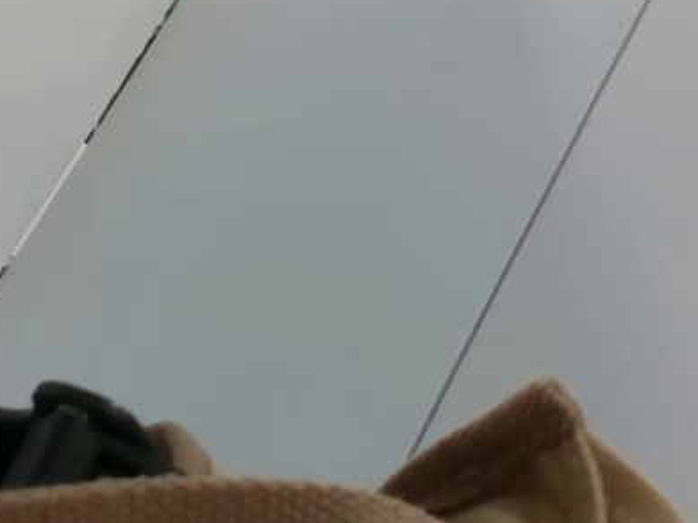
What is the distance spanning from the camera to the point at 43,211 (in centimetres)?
83.1

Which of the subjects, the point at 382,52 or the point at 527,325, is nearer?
the point at 527,325

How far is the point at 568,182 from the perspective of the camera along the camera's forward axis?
26.49 inches

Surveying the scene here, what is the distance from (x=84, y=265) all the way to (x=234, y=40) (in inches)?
8.40

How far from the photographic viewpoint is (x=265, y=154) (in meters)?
0.775

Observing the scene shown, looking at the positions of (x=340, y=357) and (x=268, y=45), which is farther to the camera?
(x=268, y=45)

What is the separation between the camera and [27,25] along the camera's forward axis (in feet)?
2.607

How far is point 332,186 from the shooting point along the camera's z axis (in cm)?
73.8

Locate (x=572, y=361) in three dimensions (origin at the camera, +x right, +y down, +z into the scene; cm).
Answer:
(12.4, 5.6, 61.1)

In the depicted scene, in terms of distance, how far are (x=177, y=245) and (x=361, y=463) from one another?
0.751 feet

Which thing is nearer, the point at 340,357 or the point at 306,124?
the point at 340,357

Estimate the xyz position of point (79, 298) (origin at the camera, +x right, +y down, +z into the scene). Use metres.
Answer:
(-0.194, 0.027, 0.770)

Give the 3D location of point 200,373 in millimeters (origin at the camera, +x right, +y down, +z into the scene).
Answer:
(-96, 73, 696)

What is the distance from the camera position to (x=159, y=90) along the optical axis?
0.851 metres

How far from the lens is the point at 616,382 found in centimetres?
59.5

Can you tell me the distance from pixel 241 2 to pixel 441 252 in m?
0.311

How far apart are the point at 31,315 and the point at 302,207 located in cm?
21.8

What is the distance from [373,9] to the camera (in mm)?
811

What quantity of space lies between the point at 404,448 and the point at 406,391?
0.118 ft

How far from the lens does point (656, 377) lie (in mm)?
589

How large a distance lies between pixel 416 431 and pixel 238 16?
1.300ft
